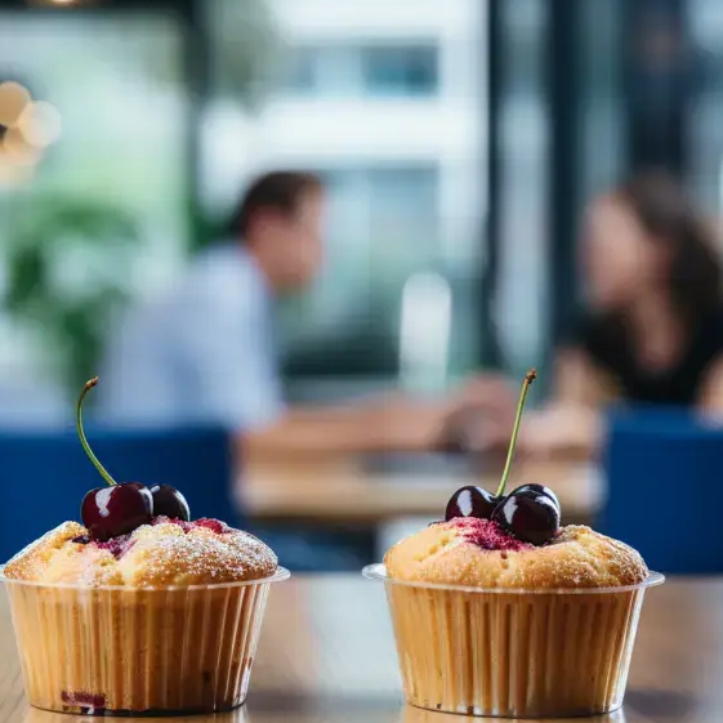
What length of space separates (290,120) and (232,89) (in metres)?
0.32

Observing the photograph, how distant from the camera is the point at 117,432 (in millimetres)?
2499

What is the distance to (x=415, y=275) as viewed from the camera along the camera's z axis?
28.3ft

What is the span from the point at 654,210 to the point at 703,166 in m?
1.39

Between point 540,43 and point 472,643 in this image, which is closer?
point 472,643

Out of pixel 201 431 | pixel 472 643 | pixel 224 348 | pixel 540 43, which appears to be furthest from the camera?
pixel 540 43

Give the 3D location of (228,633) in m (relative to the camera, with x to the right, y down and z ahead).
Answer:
(-0.07, 0.15, 0.97)

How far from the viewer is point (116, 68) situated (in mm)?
8570

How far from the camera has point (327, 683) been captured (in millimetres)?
1047

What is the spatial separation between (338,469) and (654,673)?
2.37m

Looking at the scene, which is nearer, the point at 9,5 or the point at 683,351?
the point at 683,351

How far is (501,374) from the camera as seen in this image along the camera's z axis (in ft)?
27.2

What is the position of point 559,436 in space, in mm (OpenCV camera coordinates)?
(382, 144, 3475)

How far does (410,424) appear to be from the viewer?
12.1ft

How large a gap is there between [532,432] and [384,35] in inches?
213

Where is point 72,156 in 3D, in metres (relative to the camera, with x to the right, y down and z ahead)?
(-1.37, -0.97, 8.50)

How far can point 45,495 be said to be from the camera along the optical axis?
8.25ft

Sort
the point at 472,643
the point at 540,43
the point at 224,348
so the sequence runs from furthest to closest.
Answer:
the point at 540,43
the point at 224,348
the point at 472,643

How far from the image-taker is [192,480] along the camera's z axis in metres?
2.56

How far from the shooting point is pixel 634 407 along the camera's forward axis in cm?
428

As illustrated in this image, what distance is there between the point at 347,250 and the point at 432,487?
220 inches

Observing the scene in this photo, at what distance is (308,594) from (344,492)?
1475 millimetres

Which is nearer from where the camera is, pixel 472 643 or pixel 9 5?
pixel 472 643
